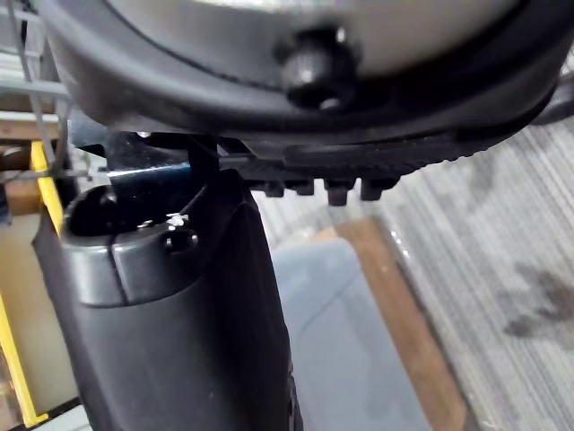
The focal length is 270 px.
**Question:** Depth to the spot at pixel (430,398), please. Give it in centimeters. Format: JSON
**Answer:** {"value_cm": 62.0}

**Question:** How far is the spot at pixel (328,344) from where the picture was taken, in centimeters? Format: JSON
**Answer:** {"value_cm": 40.1}

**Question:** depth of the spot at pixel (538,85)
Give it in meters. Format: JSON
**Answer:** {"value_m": 0.052}

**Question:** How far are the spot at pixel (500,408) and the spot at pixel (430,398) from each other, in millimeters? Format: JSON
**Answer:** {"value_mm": 213}

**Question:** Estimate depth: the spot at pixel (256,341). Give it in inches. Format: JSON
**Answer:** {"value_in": 2.6}

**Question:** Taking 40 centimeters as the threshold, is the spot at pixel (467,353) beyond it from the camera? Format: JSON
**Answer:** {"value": true}

